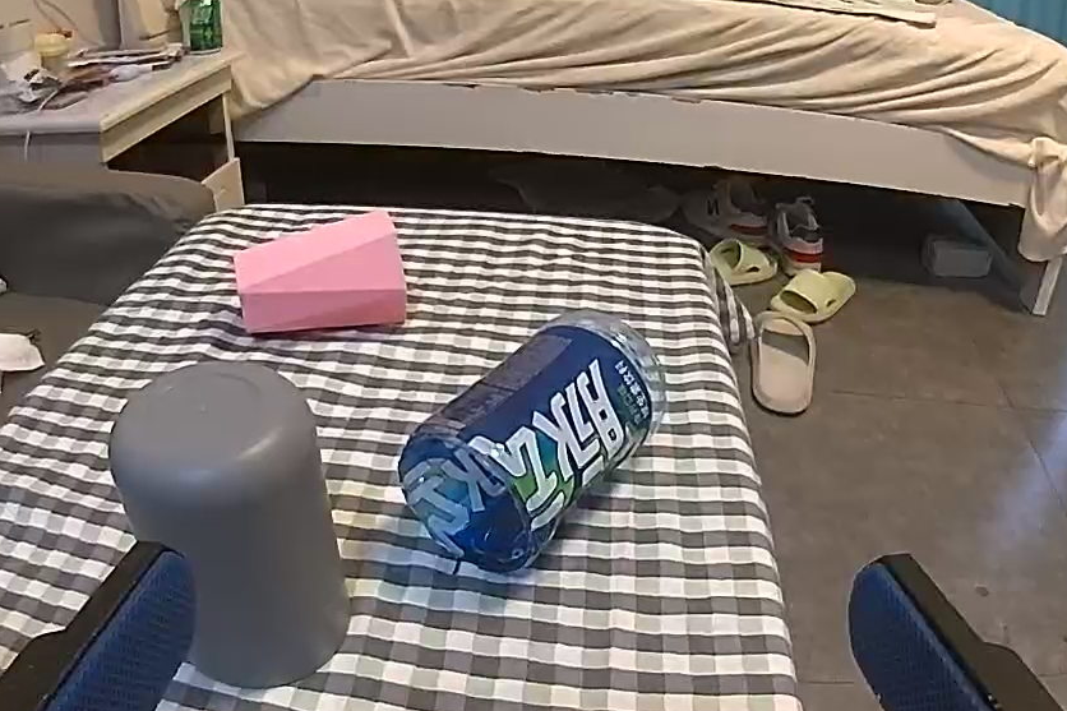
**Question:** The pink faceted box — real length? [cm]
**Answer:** 9.6 centimeters

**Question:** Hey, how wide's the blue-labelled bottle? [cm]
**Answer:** 6.1 centimeters

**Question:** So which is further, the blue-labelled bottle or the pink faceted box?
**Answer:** The pink faceted box

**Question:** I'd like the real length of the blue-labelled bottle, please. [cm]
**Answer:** 12.1 centimeters

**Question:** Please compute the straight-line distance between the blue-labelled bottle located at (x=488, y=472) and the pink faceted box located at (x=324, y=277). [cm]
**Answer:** 20.5 centimeters

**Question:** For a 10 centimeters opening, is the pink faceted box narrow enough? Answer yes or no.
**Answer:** Yes

